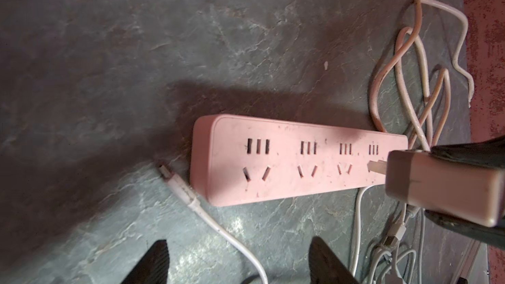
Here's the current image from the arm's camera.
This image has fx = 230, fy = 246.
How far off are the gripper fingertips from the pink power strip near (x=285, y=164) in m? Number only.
0.059
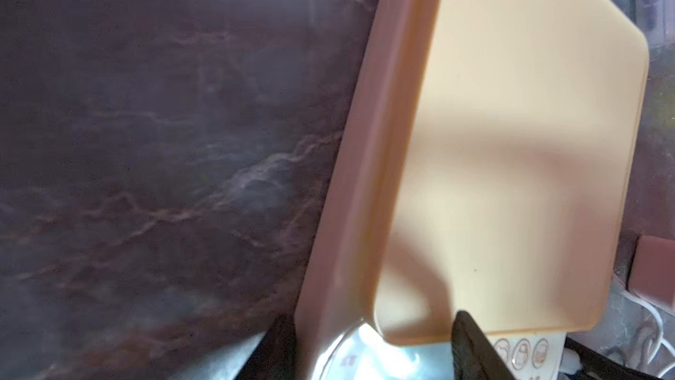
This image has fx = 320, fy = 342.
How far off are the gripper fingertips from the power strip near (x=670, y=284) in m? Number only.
0.237
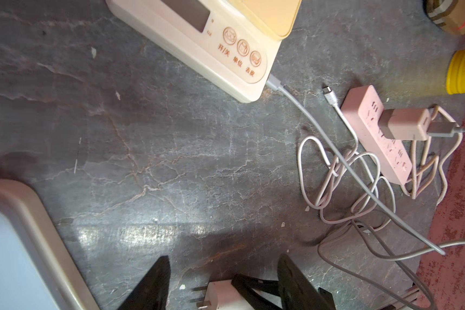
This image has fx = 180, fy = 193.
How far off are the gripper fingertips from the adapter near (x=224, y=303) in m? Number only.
0.130
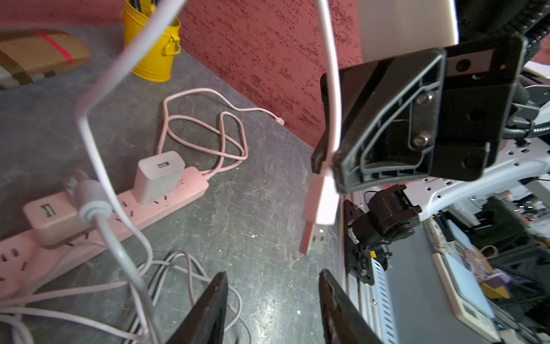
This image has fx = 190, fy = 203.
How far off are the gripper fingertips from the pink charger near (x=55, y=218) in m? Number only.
0.190
